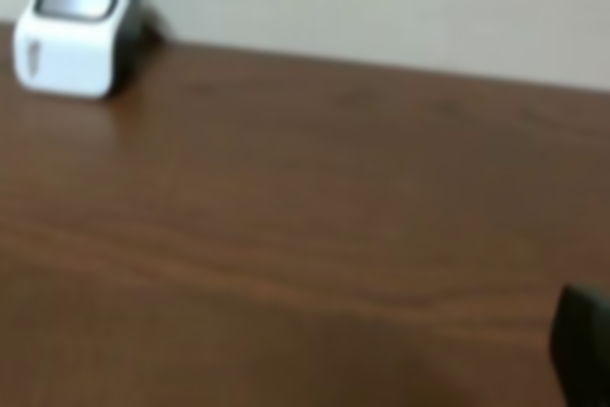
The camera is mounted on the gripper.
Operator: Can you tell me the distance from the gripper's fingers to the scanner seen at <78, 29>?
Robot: I estimate 0.418 m.
